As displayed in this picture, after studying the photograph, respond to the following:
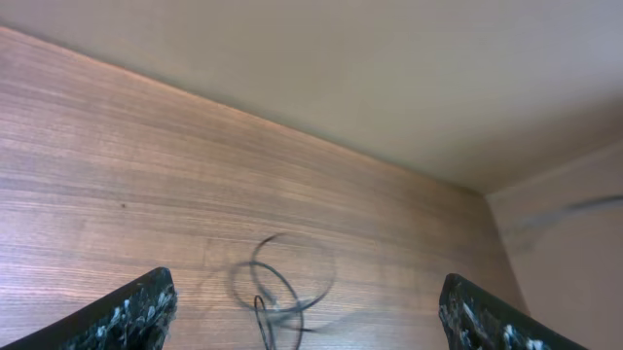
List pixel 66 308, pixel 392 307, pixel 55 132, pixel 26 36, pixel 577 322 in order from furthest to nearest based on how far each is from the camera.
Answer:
pixel 577 322, pixel 392 307, pixel 26 36, pixel 55 132, pixel 66 308

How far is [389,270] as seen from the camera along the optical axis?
68.5 cm

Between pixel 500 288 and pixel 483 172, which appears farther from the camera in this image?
pixel 483 172

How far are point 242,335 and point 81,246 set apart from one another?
250 mm

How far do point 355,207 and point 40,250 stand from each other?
545 millimetres

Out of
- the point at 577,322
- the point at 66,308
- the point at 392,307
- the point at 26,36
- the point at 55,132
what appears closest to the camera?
the point at 66,308

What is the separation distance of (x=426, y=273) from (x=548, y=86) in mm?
487

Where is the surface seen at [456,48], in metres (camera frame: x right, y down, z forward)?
(0.258, -0.230, 0.562)

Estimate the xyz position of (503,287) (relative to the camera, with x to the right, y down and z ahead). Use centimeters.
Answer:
(55.5, 32.3, 90.5)

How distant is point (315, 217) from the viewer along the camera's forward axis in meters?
0.639

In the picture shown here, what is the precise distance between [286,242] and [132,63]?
0.420m

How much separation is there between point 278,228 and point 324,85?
29.4 centimetres

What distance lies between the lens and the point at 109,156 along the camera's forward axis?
471 millimetres

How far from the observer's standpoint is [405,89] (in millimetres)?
648

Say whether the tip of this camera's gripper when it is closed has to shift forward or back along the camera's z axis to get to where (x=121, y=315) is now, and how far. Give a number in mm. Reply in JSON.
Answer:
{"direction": "back", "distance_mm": 26}

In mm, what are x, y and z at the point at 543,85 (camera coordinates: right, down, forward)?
(486, -191, 655)

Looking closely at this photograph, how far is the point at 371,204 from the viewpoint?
74.9 centimetres

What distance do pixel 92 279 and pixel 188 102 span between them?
0.338 metres

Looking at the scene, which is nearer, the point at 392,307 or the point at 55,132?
the point at 55,132

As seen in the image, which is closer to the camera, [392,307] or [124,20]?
[124,20]

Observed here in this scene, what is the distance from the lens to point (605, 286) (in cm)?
80.0

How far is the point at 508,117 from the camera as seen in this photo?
0.741 metres

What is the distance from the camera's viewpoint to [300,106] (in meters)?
0.675

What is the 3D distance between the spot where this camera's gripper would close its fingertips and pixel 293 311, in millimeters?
467

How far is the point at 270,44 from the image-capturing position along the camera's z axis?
53.7 cm

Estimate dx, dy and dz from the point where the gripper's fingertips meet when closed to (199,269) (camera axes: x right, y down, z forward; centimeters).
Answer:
(-16.7, 10.6, 37.3)

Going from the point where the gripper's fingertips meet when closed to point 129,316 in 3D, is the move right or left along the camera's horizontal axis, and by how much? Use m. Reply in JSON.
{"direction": "left", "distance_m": 0.041}
